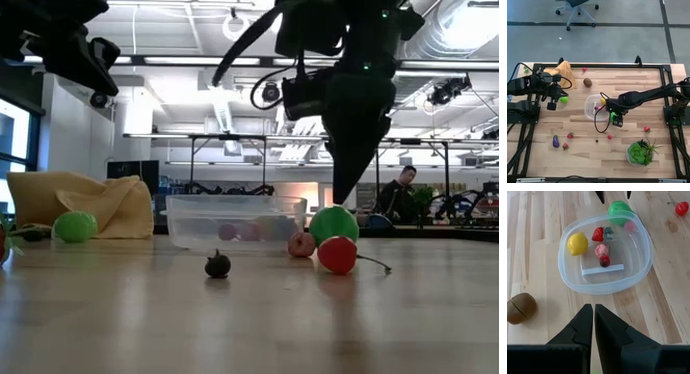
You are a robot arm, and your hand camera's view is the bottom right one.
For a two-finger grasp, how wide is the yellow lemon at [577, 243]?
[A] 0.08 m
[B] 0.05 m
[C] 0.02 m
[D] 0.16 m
B

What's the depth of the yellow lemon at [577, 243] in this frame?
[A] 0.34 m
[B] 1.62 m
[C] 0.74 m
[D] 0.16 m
A

